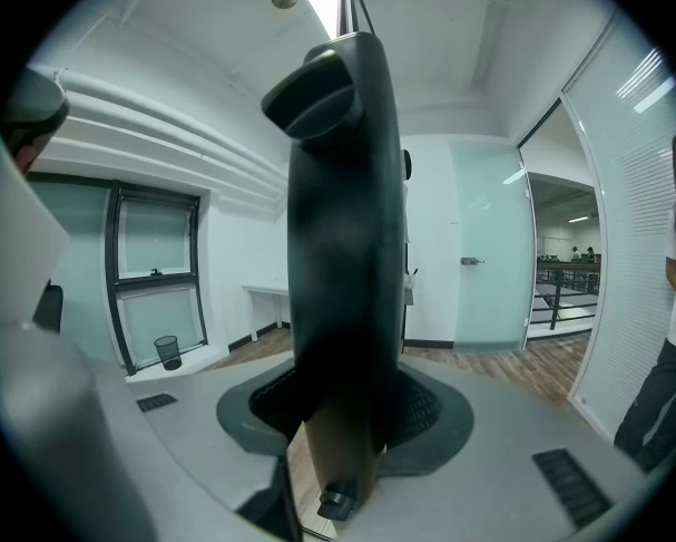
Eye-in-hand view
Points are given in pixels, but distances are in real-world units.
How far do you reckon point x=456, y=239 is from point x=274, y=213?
~2.38 m

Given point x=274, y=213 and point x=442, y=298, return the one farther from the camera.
point x=274, y=213

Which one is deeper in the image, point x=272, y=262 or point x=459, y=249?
point x=272, y=262

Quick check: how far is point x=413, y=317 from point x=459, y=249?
~0.89 m

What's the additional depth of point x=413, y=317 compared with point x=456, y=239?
~0.24 m

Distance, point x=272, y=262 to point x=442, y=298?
~2.25 m

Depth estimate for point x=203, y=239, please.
~1.50 m

